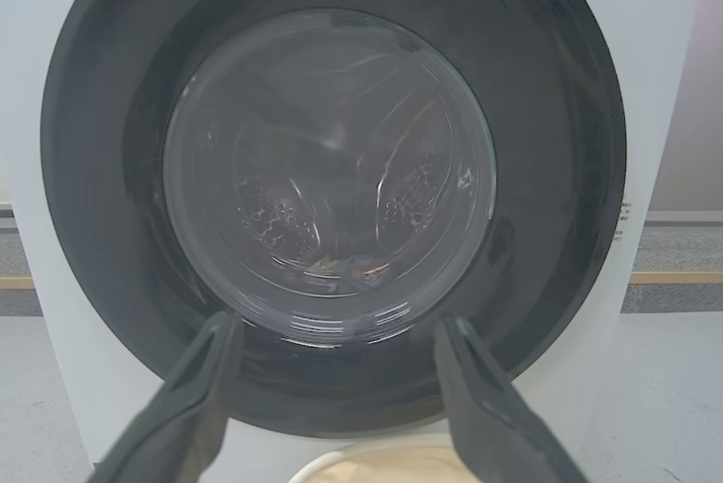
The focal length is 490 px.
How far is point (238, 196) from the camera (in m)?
0.487
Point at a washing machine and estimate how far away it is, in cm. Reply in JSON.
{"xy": [332, 118], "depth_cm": 45.4}
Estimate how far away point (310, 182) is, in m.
0.488
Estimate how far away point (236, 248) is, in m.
0.506
